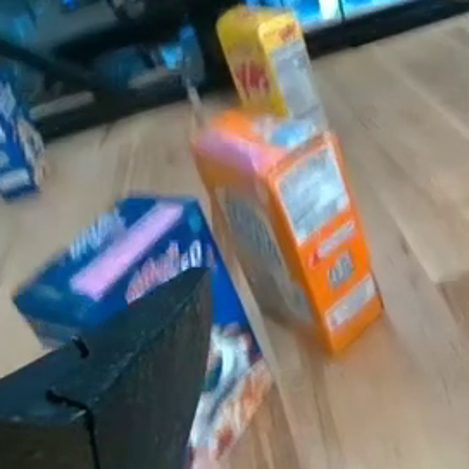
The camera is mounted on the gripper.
The orange box at [268, 159] length? (in centimetres) Return JSON.
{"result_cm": 13.1}
If you measured from the camera, would the orange box at [268, 159] or the yellow cereal box at [261, 35] be closer? Return JSON.
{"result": "orange box"}
